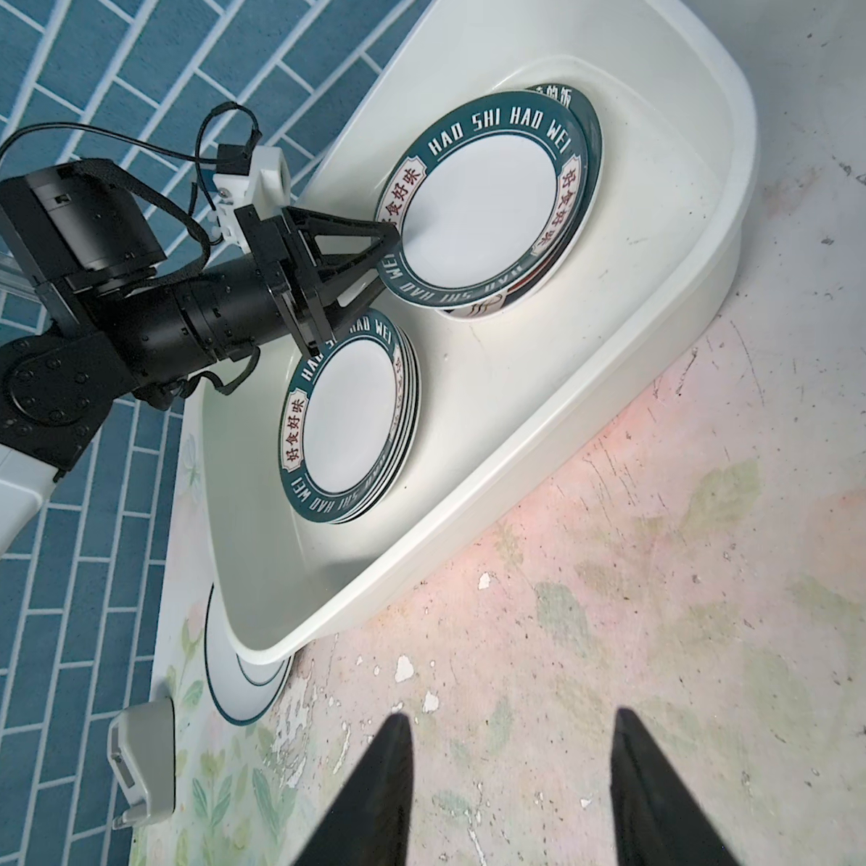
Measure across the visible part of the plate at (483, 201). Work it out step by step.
Physical size ≈ 18.2 cm
Edges: (380, 275), (579, 122)
Apparent size = √((579 - 380)² + (275 - 122)²) = 251 px
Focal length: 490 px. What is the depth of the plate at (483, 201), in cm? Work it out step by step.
Distance from the camera = focal length · physical size / apparent size = 490 · 18.2 / 251 = 35.5 cm
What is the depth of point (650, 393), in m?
0.299
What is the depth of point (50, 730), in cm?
59.6
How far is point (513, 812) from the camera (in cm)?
30.2
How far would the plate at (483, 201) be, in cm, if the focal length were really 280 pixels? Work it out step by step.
Distance from the camera = focal length · physical size / apparent size = 280 · 18.2 / 251 = 20.3 cm
